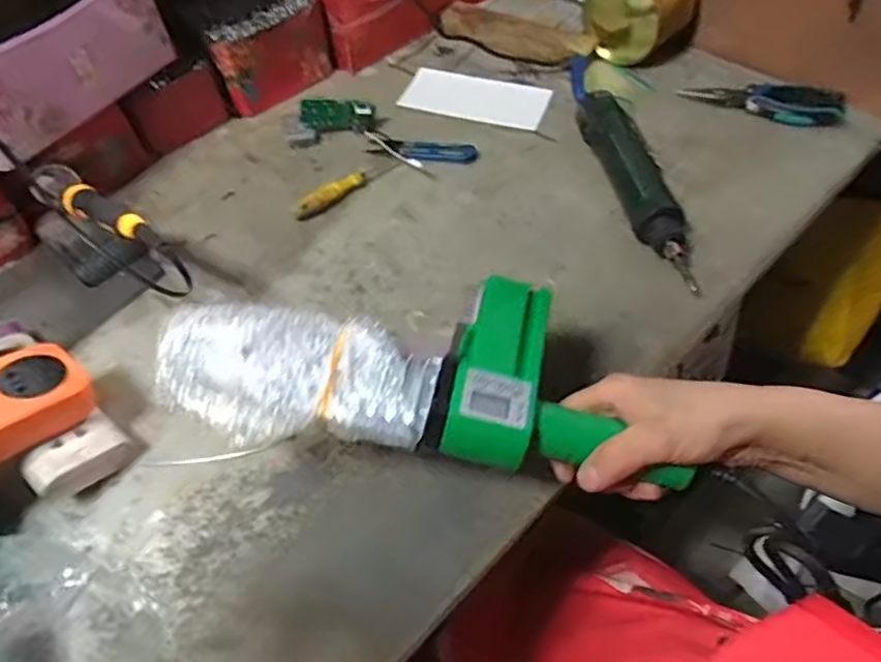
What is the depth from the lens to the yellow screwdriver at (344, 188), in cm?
59.6
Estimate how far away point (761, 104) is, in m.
0.637
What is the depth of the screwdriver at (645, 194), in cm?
56.6
